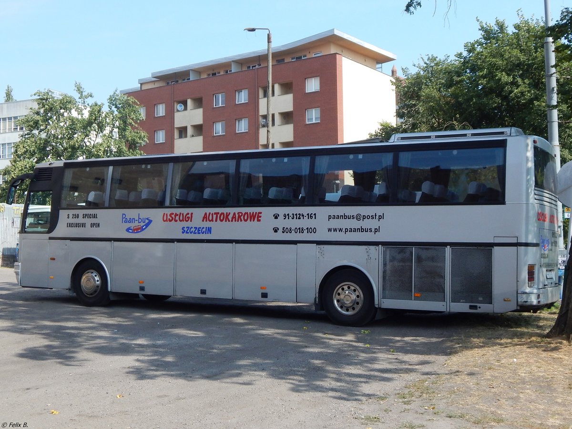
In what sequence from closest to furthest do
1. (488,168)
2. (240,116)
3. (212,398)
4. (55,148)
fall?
(212,398), (488,168), (55,148), (240,116)

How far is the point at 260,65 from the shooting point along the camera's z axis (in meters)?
56.3

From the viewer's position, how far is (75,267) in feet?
49.9

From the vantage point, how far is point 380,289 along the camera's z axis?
11.7 meters

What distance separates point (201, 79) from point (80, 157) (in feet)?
61.2

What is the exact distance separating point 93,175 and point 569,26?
35.3 feet

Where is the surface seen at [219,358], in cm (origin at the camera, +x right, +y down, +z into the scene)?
(-96, 207, 899)

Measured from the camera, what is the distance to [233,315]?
1372 cm

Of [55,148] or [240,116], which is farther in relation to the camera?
[240,116]

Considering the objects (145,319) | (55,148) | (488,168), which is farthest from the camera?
(55,148)

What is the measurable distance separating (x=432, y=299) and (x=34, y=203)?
10346 millimetres

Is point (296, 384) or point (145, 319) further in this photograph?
point (145, 319)

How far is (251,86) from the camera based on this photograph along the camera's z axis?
52031 millimetres

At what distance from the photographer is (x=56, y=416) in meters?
6.05

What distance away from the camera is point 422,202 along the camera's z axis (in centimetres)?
1147

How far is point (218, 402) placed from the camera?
21.7 feet

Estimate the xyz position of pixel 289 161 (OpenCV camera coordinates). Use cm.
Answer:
(7, -108, 1276)

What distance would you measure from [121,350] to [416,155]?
6.23 meters

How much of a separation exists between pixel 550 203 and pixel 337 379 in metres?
6.18

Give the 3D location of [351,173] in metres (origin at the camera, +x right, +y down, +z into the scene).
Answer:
(1.27, -0.80, 12.12)

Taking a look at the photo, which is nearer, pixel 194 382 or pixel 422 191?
pixel 194 382

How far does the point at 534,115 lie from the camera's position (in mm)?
22828

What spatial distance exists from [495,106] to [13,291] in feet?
60.7
